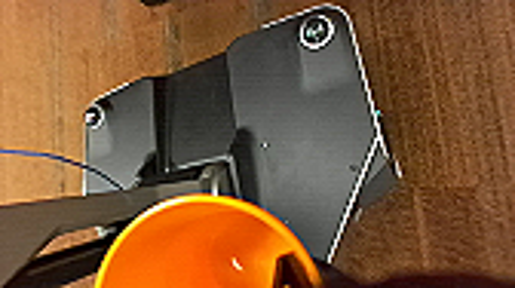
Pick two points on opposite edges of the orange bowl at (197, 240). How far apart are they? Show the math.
Actual span ~ 8.8 cm
Edges: (114, 240), (298, 240)
Apparent span = 298 - 114 = 184 px
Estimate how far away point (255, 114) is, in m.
0.476
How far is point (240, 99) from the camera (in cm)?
49.4
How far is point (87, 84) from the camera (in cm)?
108.1
